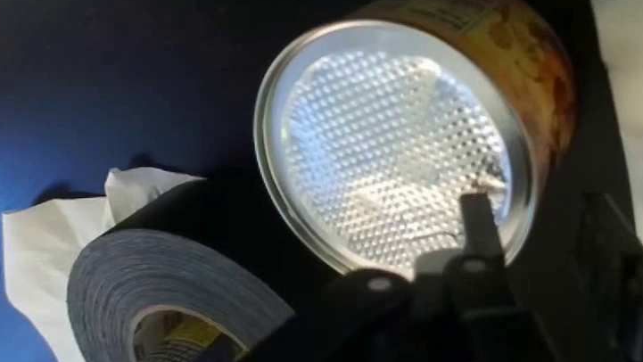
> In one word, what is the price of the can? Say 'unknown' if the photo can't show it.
Unknown
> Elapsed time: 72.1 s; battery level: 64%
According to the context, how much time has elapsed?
72.1 s
> Need depth of the tin at pixel <386, 143> from the camera. Give it in millimetres. Just the number.
174
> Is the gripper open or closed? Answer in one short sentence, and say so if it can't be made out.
The gripper is too dark and only partly in view, so I can't tell whether it is open or closed.
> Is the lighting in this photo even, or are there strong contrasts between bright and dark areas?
The lighting is uneven, with bright reflections in some places and deep shadow in others.
> Find the depth of point <427, 284>. Give it in millimetres. Just the number.
127
